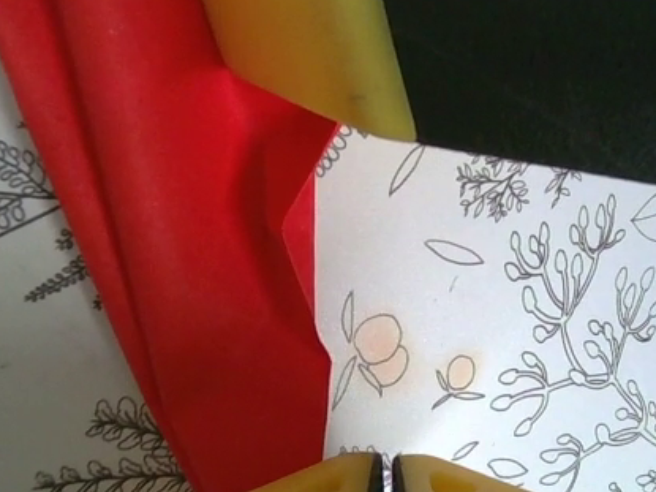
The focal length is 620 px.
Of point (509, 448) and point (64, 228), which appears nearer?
point (64, 228)

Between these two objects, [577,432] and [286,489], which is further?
[577,432]

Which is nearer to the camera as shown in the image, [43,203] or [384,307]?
[43,203]

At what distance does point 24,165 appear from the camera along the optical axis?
3.16 inches

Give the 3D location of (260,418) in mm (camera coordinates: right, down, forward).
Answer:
(-10, 27, 96)

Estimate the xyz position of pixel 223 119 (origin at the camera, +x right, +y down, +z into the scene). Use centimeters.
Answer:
(-1.5, -1.8, 8.9)

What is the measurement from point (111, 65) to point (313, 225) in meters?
0.036

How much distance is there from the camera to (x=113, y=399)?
0.087 m

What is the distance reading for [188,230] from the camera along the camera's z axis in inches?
3.44

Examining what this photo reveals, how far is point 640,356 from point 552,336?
3.2cm

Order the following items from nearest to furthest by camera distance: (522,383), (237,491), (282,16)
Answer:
(282,16) → (237,491) → (522,383)

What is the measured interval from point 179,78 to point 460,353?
0.227ft

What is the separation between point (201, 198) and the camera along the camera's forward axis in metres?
0.088

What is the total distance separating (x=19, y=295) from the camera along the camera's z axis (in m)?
0.081

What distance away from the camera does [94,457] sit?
0.284 ft

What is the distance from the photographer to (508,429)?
122 mm

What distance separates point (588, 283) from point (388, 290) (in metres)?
0.052

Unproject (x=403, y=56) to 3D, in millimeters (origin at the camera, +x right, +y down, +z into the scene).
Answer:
(7, -17, 56)

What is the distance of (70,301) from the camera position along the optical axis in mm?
84

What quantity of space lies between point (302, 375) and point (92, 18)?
0.058 meters

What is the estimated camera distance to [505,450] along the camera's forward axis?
122mm

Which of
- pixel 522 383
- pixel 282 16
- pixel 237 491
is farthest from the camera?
pixel 522 383
